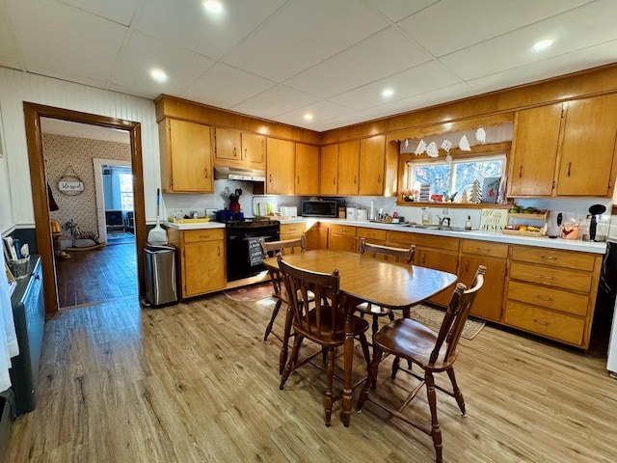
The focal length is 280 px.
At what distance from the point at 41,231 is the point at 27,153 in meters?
0.80

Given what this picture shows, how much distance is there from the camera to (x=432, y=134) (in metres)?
3.77

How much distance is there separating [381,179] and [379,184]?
0.08 meters

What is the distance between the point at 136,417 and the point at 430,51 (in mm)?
3290

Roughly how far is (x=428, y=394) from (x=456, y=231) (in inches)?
93.1

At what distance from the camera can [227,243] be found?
3.70m

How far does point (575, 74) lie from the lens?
2537mm

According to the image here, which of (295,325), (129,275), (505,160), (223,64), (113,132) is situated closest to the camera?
(295,325)

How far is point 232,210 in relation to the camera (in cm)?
405

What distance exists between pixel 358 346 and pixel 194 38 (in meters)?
2.81

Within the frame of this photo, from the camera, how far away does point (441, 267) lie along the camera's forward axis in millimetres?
3318

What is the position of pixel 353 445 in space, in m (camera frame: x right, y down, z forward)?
(0.25, 1.17, 1.55)

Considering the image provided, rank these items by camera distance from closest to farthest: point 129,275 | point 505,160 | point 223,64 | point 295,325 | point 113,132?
point 295,325, point 223,64, point 505,160, point 129,275, point 113,132

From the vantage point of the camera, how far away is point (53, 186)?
6438 millimetres

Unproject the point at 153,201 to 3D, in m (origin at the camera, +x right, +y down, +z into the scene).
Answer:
(-2.02, -0.40, 3.67)

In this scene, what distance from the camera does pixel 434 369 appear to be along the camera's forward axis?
4.88 feet

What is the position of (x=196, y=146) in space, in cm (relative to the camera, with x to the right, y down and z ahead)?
(-144, -110, 362)

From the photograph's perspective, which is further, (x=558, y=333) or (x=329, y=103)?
(x=329, y=103)

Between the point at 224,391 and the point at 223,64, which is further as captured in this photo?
the point at 223,64

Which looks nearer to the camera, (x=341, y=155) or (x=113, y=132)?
(x=341, y=155)

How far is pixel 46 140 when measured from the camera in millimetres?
6258

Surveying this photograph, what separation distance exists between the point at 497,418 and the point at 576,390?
0.78m

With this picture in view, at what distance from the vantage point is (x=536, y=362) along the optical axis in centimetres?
236
